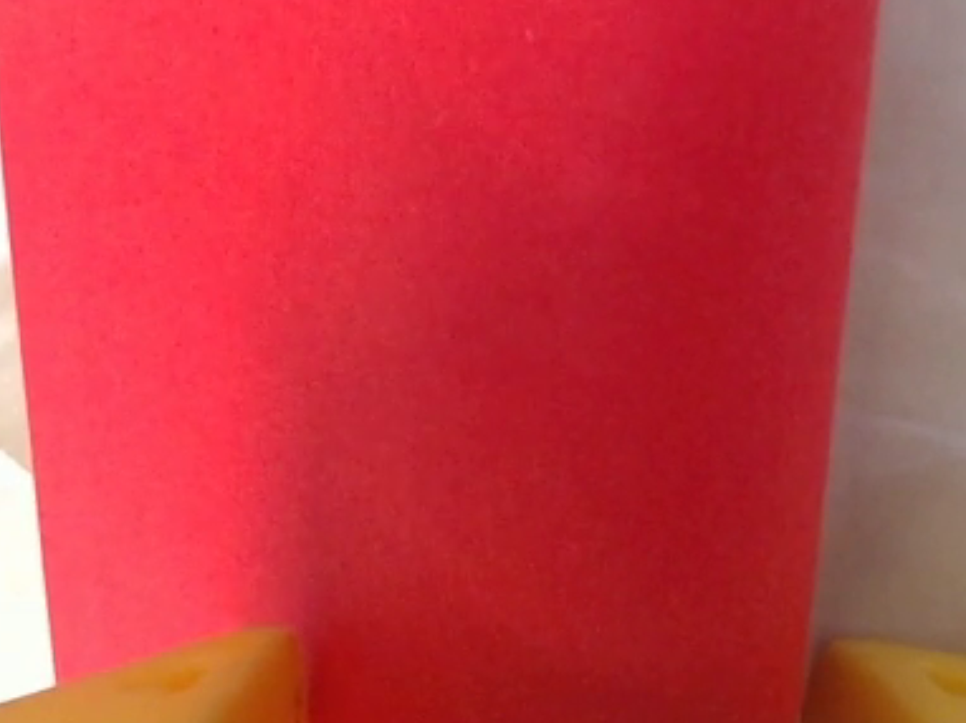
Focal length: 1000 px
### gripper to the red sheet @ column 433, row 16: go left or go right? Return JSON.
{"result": "left"}

